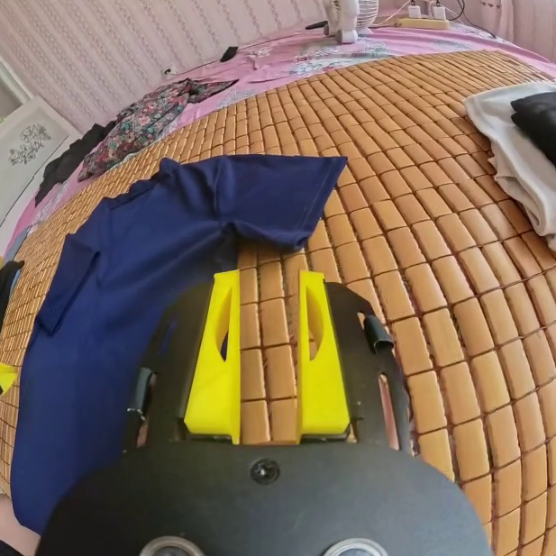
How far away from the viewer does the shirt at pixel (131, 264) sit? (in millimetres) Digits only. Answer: 300
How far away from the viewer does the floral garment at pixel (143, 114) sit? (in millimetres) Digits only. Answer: 552
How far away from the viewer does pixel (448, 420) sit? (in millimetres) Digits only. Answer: 121
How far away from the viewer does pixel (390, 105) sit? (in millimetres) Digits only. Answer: 297
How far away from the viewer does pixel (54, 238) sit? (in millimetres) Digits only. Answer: 509
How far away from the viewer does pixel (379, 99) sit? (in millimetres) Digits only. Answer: 313
